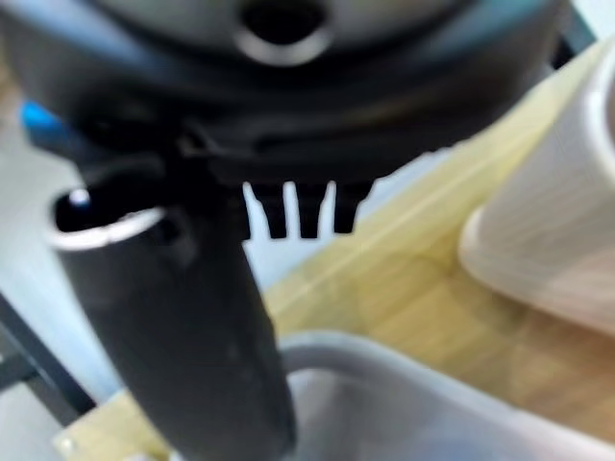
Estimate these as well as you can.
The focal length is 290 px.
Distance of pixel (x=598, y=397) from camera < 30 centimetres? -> Yes
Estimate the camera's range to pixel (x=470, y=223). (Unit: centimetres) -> 18.5 centimetres
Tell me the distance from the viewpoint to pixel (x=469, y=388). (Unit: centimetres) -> 15.0 centimetres
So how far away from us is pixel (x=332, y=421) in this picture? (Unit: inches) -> 6.2 inches
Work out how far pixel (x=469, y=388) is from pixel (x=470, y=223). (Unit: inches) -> 3.8 inches
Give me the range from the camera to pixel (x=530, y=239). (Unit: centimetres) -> 11.9 centimetres
